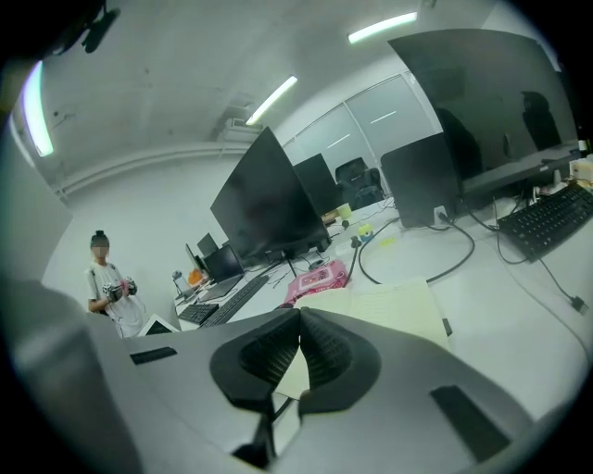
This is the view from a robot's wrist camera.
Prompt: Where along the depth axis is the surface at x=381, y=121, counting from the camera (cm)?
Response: Around 193.0 cm.

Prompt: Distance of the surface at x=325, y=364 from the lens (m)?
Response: 0.071 m or so.

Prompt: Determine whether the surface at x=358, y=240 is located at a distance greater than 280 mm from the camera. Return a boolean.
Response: true

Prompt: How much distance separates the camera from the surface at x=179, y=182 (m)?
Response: About 2.222 m from the camera.

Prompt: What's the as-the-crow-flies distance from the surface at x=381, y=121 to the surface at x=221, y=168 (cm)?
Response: The distance is about 361.0 cm.

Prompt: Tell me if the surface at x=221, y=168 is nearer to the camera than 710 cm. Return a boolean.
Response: true

